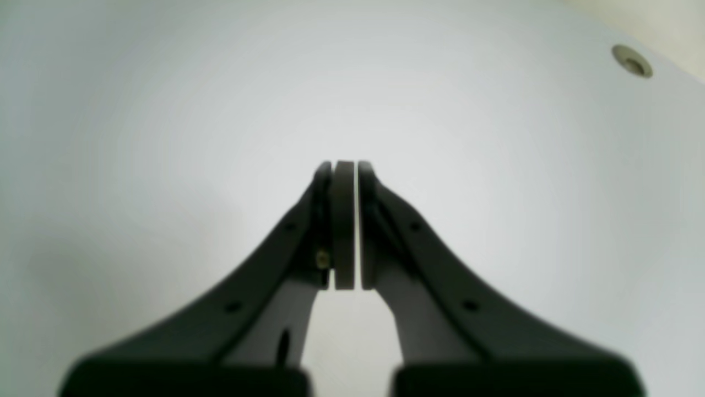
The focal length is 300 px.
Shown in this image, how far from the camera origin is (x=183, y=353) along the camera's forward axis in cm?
4.8

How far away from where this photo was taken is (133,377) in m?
0.038

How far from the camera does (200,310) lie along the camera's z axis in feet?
0.187

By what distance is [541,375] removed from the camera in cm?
3.8

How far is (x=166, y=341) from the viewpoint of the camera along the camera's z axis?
0.164ft

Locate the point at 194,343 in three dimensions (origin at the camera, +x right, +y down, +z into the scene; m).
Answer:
(-0.026, 0.024, 0.050)

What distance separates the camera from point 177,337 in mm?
51

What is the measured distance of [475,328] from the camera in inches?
2.09

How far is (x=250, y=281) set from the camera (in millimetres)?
65

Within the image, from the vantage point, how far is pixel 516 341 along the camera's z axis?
51 mm

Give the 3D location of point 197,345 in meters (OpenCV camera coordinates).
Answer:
(-0.026, 0.024, 0.049)
